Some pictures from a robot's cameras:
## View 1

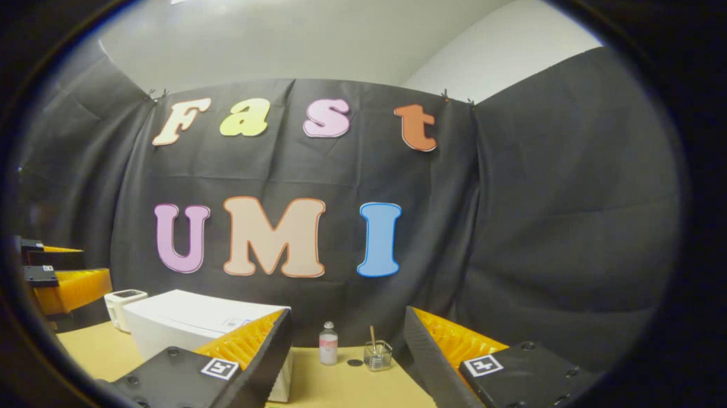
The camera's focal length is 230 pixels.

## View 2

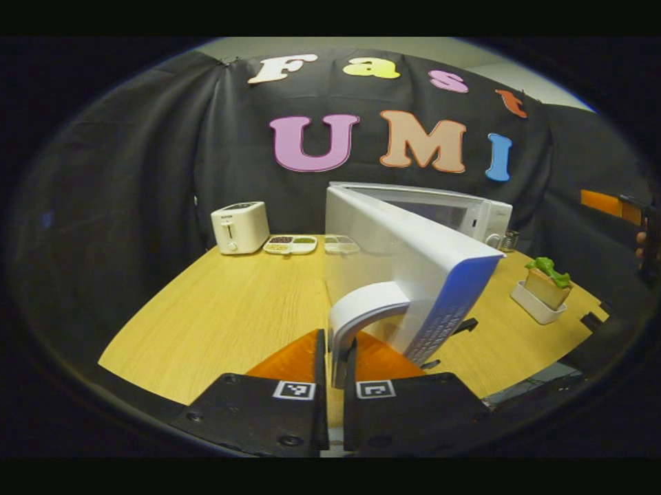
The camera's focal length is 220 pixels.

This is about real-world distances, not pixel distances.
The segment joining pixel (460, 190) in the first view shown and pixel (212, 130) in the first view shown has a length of 45.0 inches.
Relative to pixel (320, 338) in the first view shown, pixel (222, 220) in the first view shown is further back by 4.6 inches.
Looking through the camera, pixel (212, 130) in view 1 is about 31.3 inches away.
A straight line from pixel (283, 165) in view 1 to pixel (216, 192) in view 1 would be 11.7 inches long.
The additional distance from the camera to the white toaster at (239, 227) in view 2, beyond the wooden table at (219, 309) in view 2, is 9.0 inches.
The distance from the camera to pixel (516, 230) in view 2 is 30.9 inches.
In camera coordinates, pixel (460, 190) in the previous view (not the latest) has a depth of 35.6 inches.
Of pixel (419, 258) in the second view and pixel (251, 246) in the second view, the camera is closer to pixel (419, 258) in the second view.
